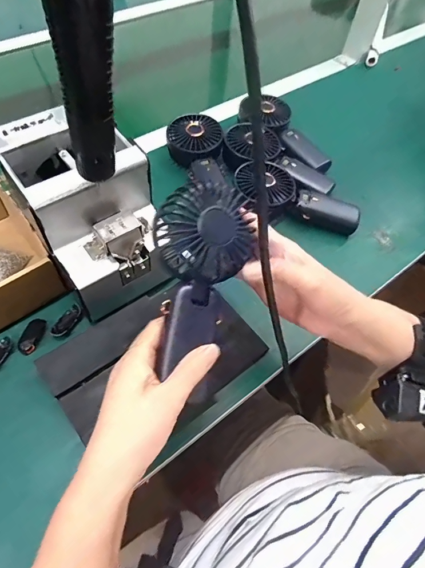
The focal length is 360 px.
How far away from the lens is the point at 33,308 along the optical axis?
1.335 ft

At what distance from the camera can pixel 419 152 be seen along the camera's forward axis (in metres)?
0.831

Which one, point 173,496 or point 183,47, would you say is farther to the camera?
point 183,47

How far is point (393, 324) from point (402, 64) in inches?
28.27

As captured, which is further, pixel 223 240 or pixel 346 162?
pixel 346 162

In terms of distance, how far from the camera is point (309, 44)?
1433mm

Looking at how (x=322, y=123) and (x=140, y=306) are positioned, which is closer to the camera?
(x=140, y=306)

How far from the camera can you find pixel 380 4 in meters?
0.737

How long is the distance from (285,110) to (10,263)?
0.491 metres

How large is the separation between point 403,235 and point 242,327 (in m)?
0.715

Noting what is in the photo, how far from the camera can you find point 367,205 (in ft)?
3.188

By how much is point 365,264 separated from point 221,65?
740 mm

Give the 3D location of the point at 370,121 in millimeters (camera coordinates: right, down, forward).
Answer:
(368, -378, 862)

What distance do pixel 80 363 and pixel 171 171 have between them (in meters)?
0.335

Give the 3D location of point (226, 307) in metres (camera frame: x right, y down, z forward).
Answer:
(0.016, 0.028, 0.419)

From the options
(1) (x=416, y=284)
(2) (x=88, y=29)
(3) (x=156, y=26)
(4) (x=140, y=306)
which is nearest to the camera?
(2) (x=88, y=29)

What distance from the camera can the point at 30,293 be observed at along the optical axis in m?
0.400

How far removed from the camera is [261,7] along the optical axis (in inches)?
54.63

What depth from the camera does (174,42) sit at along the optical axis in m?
1.055

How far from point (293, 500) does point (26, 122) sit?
461 mm

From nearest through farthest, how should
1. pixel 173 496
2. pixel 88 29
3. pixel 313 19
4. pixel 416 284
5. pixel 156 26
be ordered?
pixel 88 29
pixel 173 496
pixel 416 284
pixel 156 26
pixel 313 19

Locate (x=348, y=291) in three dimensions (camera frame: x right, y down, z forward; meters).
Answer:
(0.122, 0.007, 0.325)

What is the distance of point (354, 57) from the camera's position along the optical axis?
801 mm
